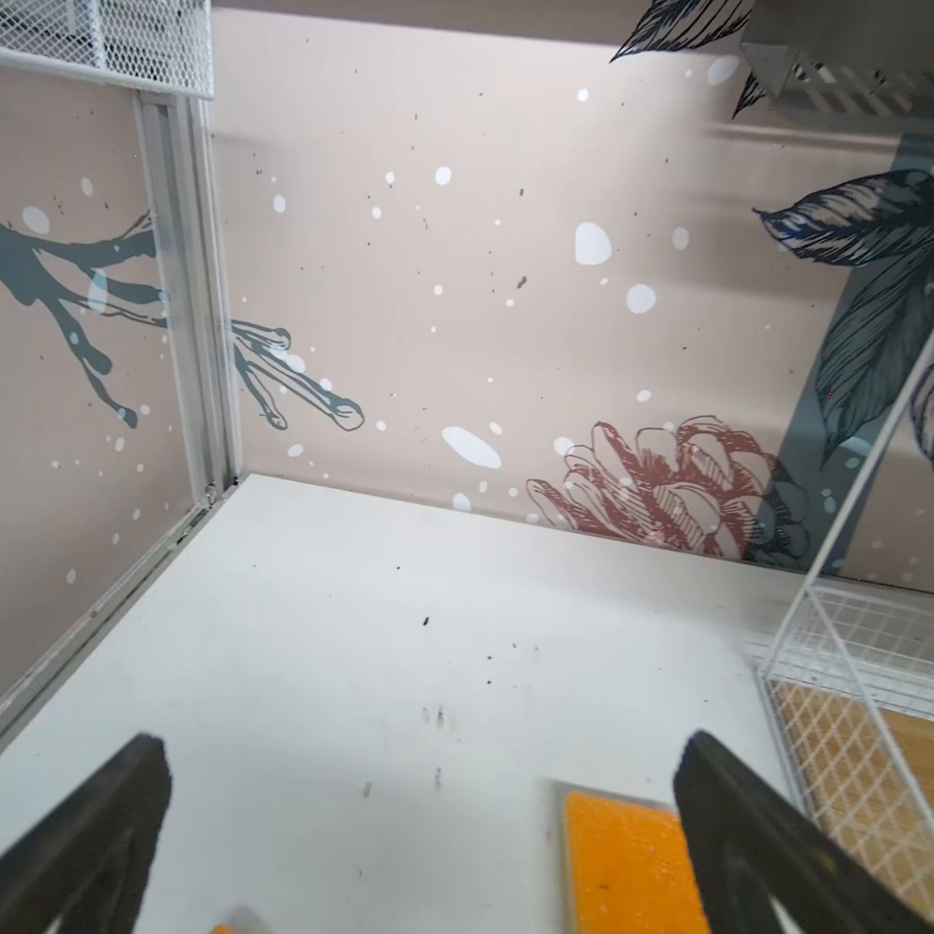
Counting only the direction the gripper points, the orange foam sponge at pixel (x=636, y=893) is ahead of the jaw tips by seven centimetres.
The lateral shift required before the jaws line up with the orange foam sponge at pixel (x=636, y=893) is ten centimetres to the right.
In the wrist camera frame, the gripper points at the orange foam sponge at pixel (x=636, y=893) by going down.
